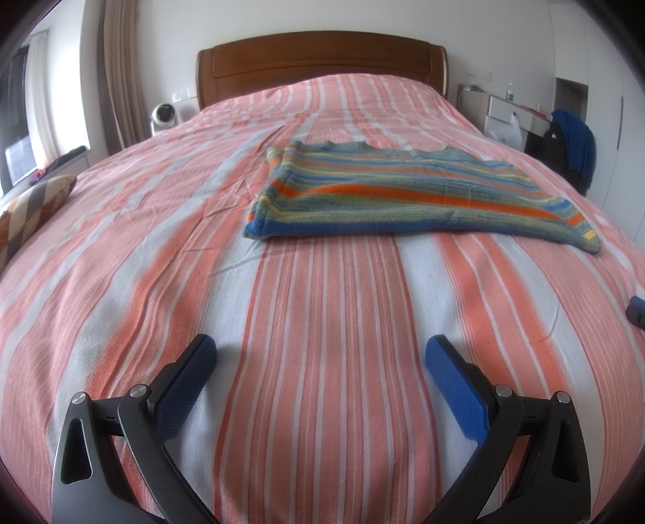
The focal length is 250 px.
Along the camera's viewing axis, the point at (163, 190) is 0.23 m out.
The Euclidean distance from the point at (435, 256) to the point at (474, 137) measures 0.65 m.
Straight-line distance, the point at (518, 214) to the point at (440, 384): 0.20 m.
The scene depth at the point at (435, 256) is 0.13 m.
Out of the point at (440, 384) and the point at (484, 277), the one further from the camera is the point at (484, 277).
From where the picture was taken, the point at (275, 265) is about 0.13 m away.
The distance from the camera to the point at (474, 137) is 0.53 m.
The estimated depth of the point at (518, 214) from the camera is 0.18 m.
